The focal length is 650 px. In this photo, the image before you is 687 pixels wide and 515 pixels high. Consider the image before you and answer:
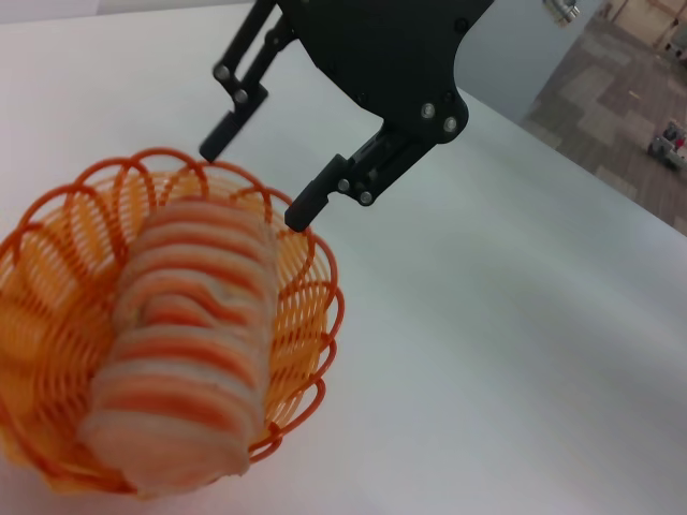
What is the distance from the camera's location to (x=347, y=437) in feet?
1.01

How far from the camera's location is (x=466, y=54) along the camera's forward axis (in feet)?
2.83

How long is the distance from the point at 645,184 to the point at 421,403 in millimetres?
2887

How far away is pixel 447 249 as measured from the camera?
48.8cm

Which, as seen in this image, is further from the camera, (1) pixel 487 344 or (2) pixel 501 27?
(2) pixel 501 27

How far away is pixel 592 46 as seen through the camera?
458.7 centimetres

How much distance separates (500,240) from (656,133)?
359.7cm

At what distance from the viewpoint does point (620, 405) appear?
431 mm

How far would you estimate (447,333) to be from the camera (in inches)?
15.99

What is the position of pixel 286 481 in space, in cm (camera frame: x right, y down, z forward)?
(-2.1, 9.2, 27.4)

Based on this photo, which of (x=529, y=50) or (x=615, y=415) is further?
(x=529, y=50)

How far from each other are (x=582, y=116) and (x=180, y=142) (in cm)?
318.3

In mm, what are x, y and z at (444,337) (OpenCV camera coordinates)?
(67, 47, 401)

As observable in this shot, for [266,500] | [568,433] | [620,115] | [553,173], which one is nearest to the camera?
[266,500]

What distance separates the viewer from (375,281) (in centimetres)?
41.4

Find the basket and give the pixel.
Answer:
(306, 322)

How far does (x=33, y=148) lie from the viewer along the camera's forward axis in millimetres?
366
